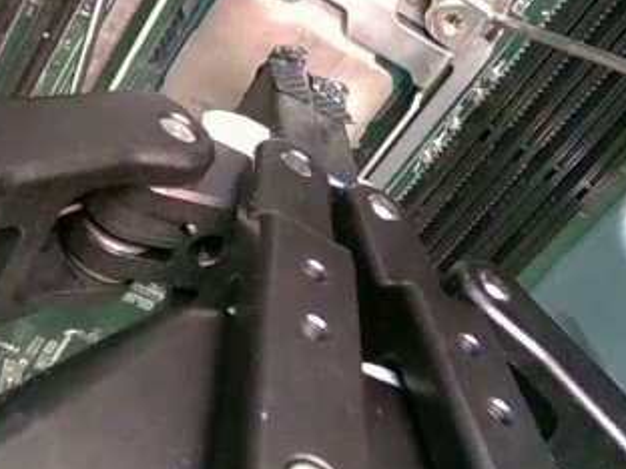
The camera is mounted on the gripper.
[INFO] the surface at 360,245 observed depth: 11.7 centimeters
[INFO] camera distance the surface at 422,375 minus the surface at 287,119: -4.9 centimeters
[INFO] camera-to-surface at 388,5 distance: 16.0 centimeters
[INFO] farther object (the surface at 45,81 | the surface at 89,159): the surface at 45,81
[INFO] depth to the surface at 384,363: 10.3 centimeters
